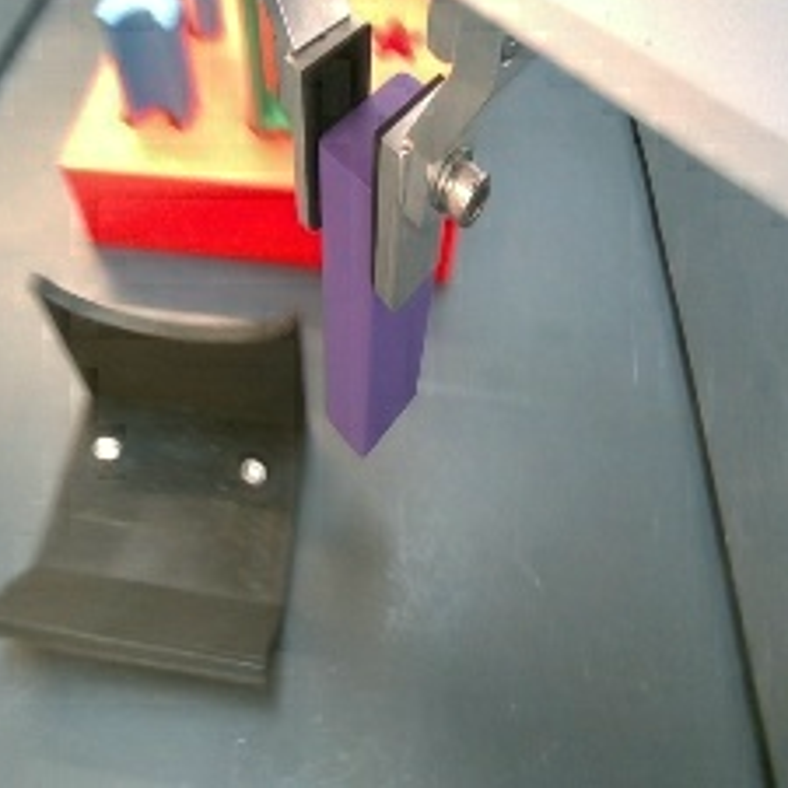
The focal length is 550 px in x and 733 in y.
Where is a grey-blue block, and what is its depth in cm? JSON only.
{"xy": [141, 22], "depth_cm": 29.7}
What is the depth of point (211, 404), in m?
0.28
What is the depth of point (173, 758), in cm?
22.5
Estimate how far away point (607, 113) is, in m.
0.41
